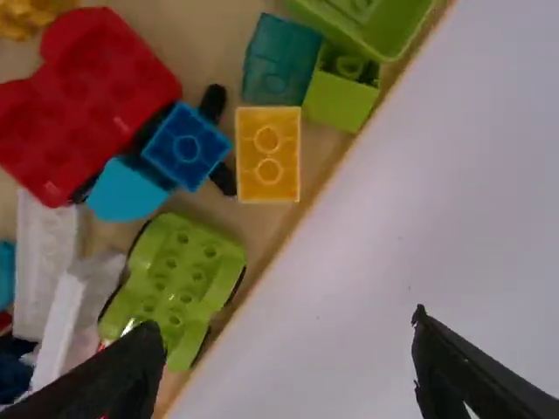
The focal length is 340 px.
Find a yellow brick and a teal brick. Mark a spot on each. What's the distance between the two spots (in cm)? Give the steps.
Yellow brick: at (268, 155), depth ≈ 17.5 cm
Teal brick: at (279, 62), depth ≈ 16.9 cm
Difference in the image plane ≈ 4.6 cm
Depth difference = 17.5 − 16.9 = 0.6 cm
Total distance = √(difference in the image plane² + depth difference²) = √(4.6² + 0.6²) = 4.6 cm
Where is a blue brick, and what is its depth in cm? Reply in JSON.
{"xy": [187, 147], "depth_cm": 17.0}
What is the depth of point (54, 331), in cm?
18.2
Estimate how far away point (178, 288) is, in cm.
19.3
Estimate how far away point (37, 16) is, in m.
0.160
